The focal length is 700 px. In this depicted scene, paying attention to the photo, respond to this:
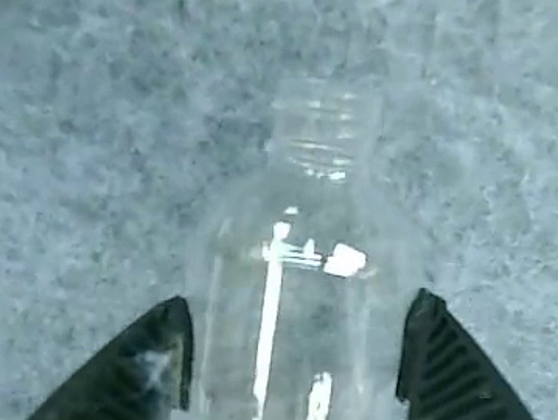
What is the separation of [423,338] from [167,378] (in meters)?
0.040

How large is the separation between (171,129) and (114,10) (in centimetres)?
2.4

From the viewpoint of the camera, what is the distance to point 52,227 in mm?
143

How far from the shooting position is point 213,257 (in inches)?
5.52

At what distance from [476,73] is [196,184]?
59 mm

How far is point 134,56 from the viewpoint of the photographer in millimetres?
132

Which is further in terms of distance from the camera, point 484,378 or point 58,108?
point 58,108

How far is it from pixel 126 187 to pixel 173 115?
1.7 cm

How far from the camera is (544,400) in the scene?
156 mm

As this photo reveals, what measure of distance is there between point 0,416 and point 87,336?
0.027 m

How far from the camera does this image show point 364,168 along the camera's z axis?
0.450 feet

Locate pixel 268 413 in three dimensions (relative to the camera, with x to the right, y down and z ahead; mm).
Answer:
(-2, 42, 147)

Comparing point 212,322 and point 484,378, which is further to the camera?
point 212,322

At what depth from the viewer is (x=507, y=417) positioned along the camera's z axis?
93 millimetres

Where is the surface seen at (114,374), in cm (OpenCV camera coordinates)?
(-2.4, 2.4, 10.3)

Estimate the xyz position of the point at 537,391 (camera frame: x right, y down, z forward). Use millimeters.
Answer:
(57, 40, 155)

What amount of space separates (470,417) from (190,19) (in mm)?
84

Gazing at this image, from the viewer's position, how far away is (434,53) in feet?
0.433

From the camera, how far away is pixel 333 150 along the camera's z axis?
13.6cm

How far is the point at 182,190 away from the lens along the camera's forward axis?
0.141 metres
